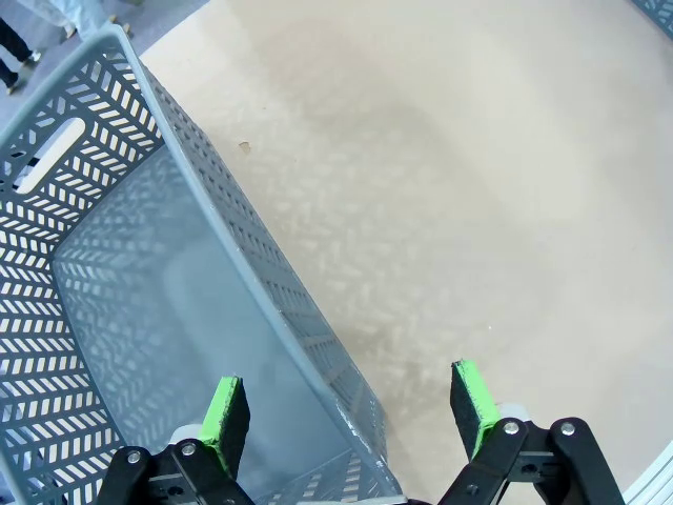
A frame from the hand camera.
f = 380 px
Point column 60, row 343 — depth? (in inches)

Roughly 10.1 in

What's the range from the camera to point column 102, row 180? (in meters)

Roughly 0.276 m

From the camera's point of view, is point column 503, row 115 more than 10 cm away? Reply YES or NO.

YES

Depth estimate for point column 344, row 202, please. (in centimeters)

Roughly 26.1 cm

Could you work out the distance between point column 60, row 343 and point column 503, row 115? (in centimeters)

Roughly 40.1 cm

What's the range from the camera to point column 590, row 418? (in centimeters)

Roughly 20.7 cm

